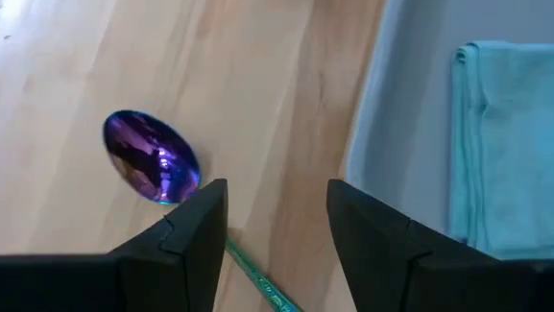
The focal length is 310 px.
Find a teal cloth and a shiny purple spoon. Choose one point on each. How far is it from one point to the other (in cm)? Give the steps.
Teal cloth: at (504, 188), depth ≈ 16.8 cm
Shiny purple spoon: at (154, 159), depth ≈ 17.6 cm
Gap in the image plane ≈ 19.4 cm
Depth gap = 17.6 - 16.8 = 0.8 cm
Distance = √(gap in the image plane² + depth gap²) = √(19.4² + 0.8²) = 19.4 cm
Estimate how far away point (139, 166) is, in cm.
17.6
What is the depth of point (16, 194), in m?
0.204
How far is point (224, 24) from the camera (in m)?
0.209
